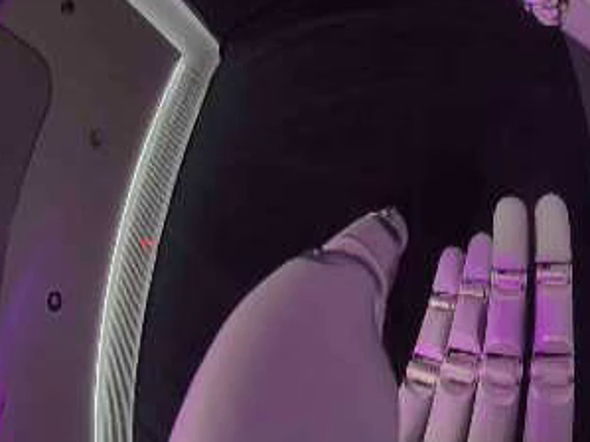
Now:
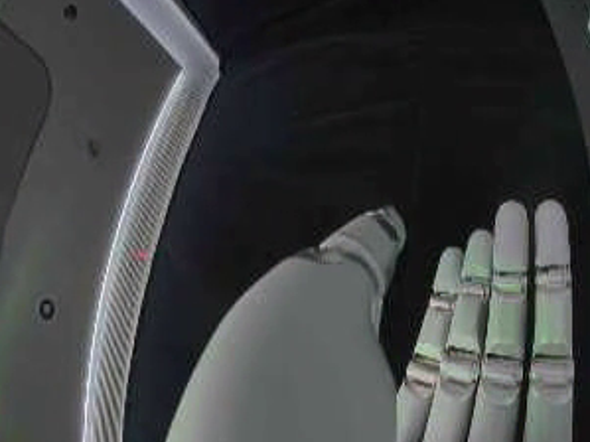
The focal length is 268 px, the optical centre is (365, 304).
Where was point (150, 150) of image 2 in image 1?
[152, 139]
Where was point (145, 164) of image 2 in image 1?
[147, 153]
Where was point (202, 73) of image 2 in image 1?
[202, 59]
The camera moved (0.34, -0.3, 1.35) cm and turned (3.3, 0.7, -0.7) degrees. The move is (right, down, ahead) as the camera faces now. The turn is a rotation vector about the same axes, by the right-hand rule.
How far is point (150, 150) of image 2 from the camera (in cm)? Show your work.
In image 1: (152, 139)
Lens distortion: too large to triangulate
Depth ≈ 89.7 cm
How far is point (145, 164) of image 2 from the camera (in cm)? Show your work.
In image 1: (147, 153)
Lens distortion: too large to triangulate
Depth ≈ 87.7 cm
